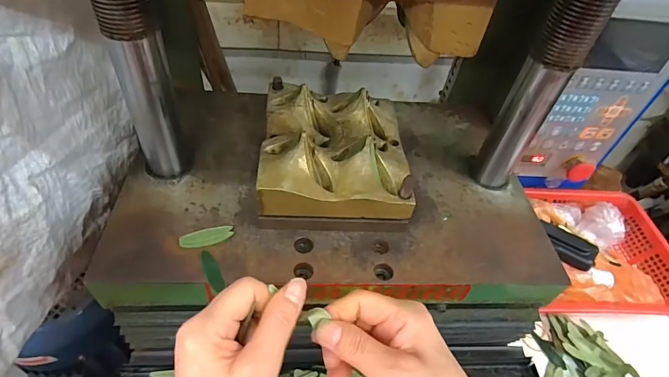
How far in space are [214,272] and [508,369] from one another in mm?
389

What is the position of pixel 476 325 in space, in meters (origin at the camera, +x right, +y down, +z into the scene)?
(0.169, 0.163, 0.452)

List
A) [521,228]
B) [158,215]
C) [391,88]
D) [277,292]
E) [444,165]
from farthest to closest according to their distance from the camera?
[391,88] > [444,165] > [521,228] > [158,215] > [277,292]

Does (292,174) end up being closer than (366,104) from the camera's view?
Yes

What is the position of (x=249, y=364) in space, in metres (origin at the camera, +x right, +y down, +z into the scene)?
(-0.048, 0.099, 0.214)

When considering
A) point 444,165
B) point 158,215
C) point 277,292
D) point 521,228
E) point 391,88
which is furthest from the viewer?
point 391,88

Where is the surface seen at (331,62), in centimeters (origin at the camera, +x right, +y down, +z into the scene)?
(-0.7, -30.9, 93.6)

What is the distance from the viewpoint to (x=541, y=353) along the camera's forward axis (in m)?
0.540

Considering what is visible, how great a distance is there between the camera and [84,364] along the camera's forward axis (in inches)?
23.99

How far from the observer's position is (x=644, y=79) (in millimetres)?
509

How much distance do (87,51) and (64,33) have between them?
0.057 meters

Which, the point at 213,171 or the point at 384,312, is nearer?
the point at 384,312

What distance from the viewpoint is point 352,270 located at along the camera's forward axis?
1.316 feet

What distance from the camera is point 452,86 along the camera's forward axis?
2.113 ft

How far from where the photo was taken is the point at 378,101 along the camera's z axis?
1.717 ft

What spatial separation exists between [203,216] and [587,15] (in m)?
0.432

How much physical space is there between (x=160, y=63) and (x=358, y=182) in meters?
0.231

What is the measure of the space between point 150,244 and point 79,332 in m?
0.299

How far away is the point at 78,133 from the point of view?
1.476 ft

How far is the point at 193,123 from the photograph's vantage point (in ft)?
1.717

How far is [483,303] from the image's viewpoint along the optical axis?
43.5 cm

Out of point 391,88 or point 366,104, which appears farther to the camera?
point 391,88

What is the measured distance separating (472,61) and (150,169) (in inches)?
20.10
